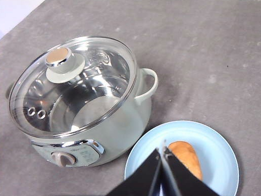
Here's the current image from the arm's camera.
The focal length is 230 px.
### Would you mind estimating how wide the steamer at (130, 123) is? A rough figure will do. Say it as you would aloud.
nine inches

